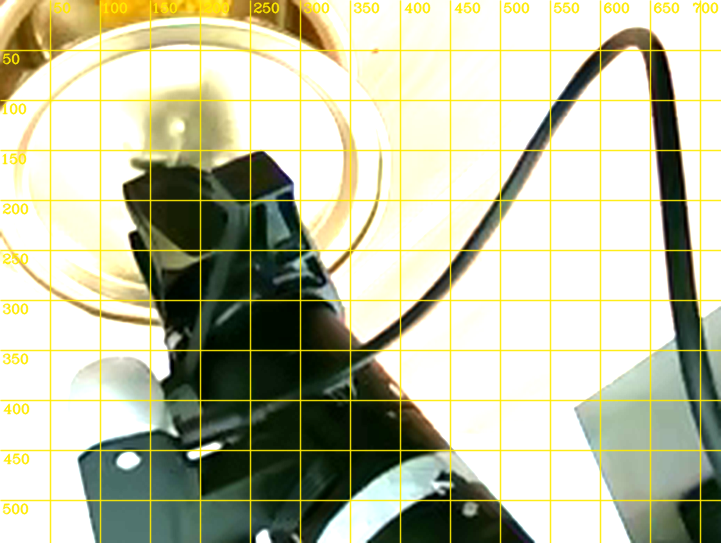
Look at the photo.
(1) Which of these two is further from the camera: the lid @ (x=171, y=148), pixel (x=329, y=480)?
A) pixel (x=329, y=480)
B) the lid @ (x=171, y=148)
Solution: B
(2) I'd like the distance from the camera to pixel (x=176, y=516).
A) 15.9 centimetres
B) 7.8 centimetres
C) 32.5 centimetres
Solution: C
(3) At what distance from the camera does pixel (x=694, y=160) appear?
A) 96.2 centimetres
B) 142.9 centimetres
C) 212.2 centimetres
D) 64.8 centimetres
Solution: D
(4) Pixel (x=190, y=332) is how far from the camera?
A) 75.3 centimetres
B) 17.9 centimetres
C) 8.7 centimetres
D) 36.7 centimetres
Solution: D
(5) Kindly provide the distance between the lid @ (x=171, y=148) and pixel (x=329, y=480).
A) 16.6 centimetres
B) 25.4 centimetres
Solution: A
